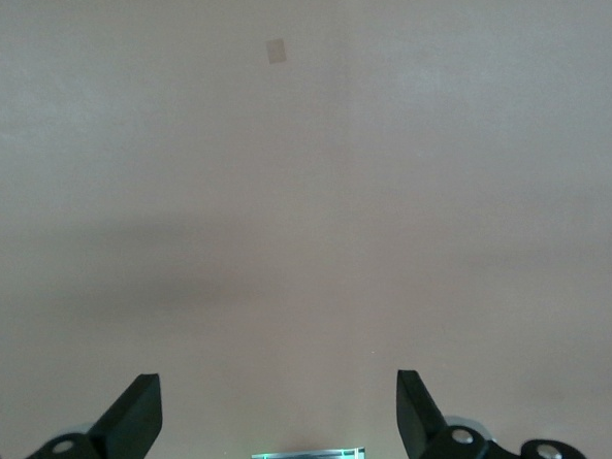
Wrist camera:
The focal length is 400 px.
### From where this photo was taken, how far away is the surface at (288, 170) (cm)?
56.4 cm

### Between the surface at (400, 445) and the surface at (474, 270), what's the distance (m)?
0.333 m

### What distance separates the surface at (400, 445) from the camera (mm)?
688 mm

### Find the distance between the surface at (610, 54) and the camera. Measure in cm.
53.7 cm

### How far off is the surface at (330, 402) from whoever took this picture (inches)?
26.1 in

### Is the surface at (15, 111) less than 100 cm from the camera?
yes

